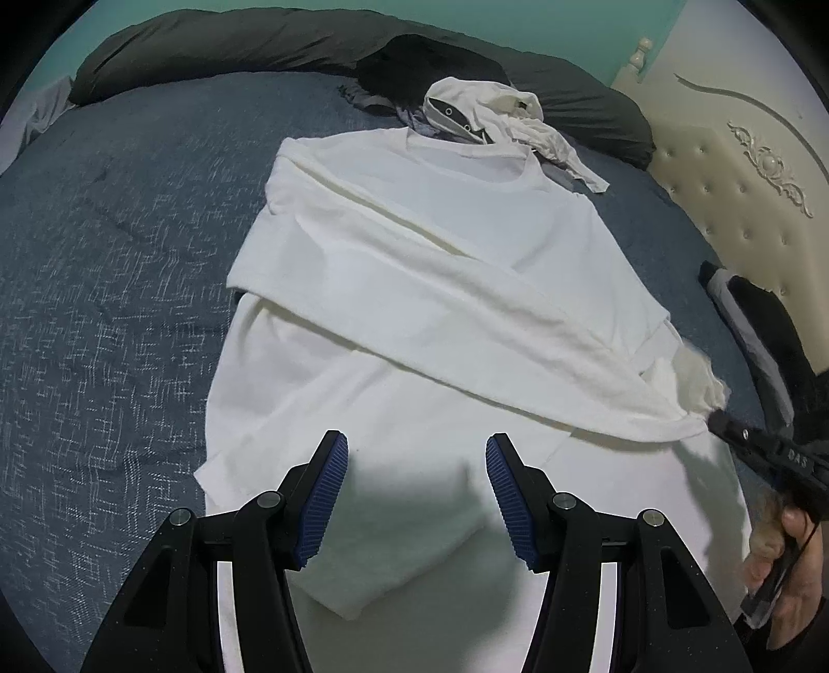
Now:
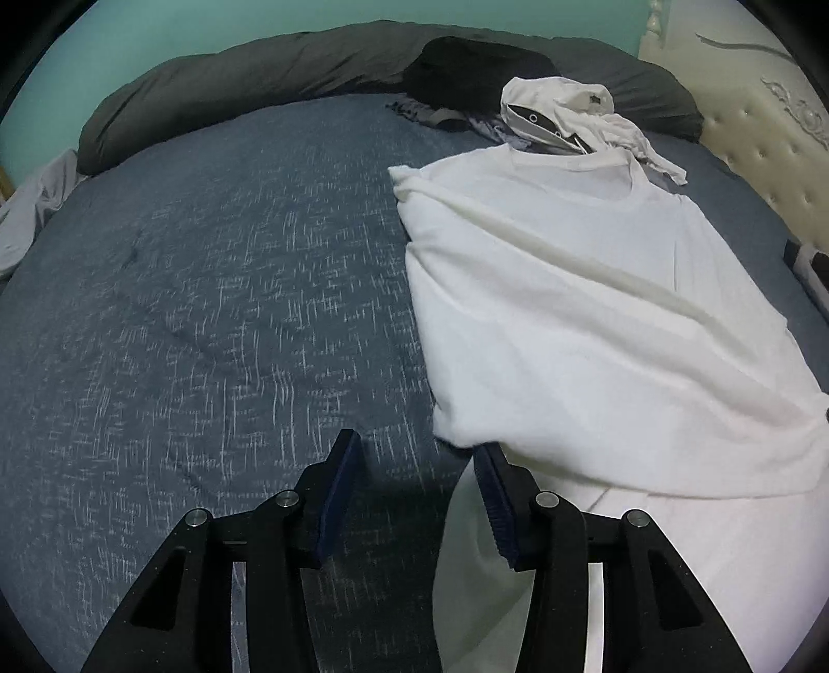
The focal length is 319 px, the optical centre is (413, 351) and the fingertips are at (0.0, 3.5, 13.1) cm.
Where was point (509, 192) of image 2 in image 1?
[385, 161]
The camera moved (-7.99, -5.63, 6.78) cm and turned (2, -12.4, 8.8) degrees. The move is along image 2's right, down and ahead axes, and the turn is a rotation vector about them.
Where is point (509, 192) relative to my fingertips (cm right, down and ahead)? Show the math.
Same point in image 1: (385, 161)
Lens distortion: too large to triangulate
Depth ≈ 25.3 cm
Right of the camera ≈ 8.6 cm
Down from the camera ≈ -14.4 cm
From the fingertips = (right, down, depth) − fingertips = (8.6, -14.4, 25.3) − (0.0, 3.5, 13.1) = (8.6, -17.9, 12.2) cm
Would closing now pinch that exact spot? no
